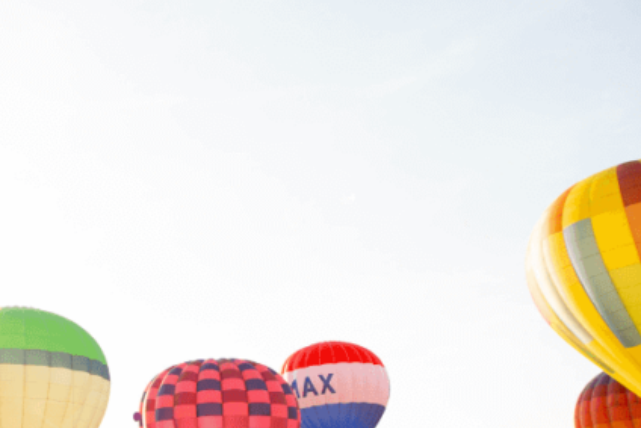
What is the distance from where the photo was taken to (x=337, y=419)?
3444 centimetres

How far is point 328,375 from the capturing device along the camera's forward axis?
114 ft

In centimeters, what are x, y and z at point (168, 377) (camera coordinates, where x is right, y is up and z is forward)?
(-564, -598, 2624)

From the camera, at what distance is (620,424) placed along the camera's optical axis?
2670cm

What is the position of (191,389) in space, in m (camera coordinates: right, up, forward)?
(-4.67, -6.22, 25.55)

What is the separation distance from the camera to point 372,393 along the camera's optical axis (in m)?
35.0

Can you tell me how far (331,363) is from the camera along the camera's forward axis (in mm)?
35042

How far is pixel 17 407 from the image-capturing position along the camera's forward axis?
21.7 metres

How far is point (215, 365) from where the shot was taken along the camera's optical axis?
26.7 meters

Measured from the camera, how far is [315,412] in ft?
114

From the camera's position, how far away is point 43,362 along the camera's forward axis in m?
22.5
